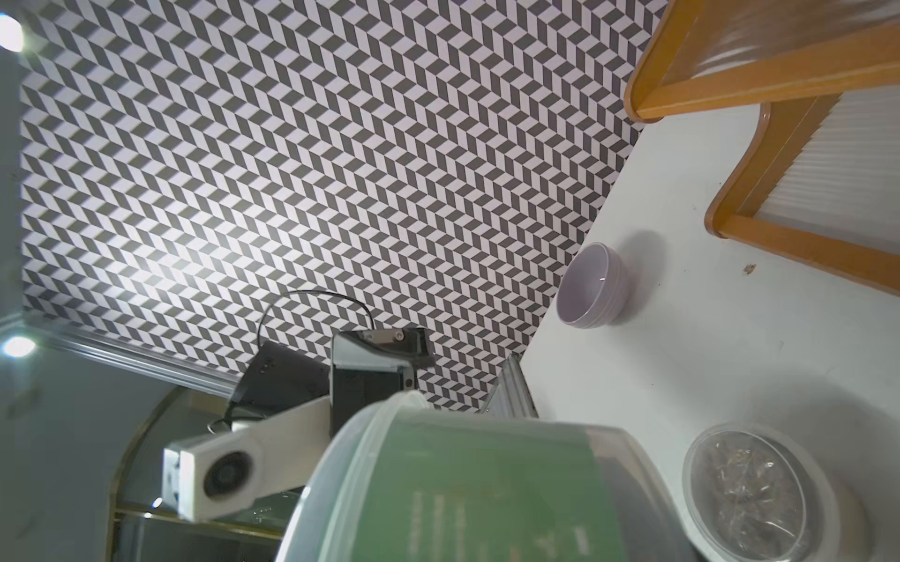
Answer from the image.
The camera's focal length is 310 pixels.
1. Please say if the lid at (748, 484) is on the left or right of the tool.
right
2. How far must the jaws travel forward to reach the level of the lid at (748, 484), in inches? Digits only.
2.3
